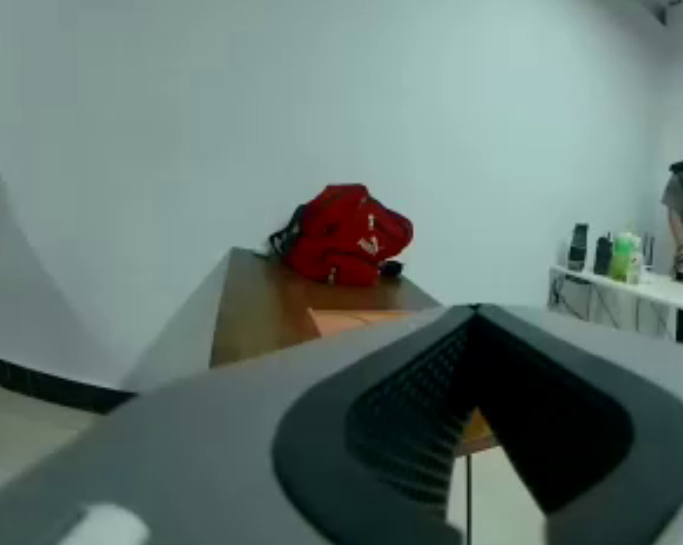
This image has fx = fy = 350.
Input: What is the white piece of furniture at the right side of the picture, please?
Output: It is a table with several bottles and containers on it.
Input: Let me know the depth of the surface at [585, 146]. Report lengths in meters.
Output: 1.53
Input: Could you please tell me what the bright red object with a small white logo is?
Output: It is a backpack.
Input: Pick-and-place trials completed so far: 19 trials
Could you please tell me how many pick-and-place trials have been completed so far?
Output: So far, 19 trials have been completed.
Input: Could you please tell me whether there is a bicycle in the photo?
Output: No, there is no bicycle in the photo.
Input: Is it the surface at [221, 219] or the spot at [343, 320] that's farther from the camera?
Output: surface at [221, 219]
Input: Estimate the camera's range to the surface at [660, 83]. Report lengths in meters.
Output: 1.59
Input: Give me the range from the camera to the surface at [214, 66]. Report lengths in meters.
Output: 1.06
